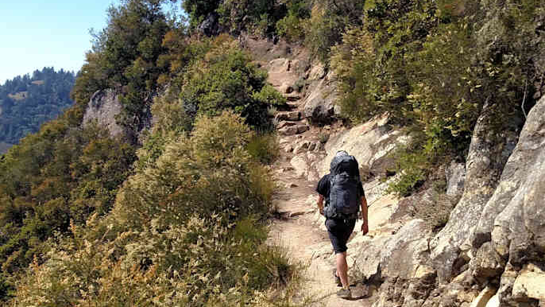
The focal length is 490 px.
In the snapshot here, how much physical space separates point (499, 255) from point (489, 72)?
2.18 m

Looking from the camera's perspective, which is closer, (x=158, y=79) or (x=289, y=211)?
(x=289, y=211)

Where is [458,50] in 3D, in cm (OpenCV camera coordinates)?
(210, -115, 609)

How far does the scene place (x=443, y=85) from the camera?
20.6 ft

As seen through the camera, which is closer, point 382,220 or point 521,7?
point 521,7

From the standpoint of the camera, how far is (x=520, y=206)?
14.0 ft

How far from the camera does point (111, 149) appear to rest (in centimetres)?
2001

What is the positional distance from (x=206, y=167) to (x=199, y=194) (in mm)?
750

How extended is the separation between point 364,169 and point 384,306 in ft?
13.5

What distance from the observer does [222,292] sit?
5571 millimetres

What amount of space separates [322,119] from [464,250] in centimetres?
866

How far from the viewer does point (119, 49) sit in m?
30.6

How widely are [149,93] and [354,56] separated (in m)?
18.2

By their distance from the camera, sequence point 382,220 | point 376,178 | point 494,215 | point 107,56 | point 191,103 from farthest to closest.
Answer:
point 107,56, point 191,103, point 376,178, point 382,220, point 494,215

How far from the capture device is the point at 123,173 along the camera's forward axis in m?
18.2

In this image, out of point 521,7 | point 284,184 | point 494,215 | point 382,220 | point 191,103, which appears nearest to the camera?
point 494,215

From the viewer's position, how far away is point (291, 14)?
21700mm

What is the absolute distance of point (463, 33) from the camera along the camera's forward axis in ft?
20.6

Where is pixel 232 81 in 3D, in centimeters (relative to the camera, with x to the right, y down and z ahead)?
(-124, -210, 1480)

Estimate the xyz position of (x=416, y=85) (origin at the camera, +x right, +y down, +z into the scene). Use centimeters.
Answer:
(195, -91, 721)

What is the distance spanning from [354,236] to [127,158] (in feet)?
46.3

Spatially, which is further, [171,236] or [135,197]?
[135,197]

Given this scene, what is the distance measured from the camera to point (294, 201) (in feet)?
33.4
